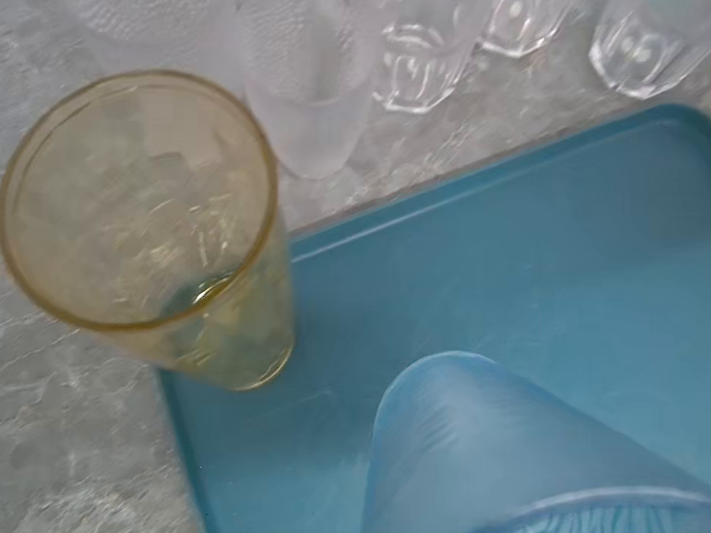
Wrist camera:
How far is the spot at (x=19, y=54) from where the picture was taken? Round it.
The depth is 35 cm.
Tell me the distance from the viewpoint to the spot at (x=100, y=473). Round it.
26 cm, roughly.
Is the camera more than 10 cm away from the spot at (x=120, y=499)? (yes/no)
Yes
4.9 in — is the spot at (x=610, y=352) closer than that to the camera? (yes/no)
No
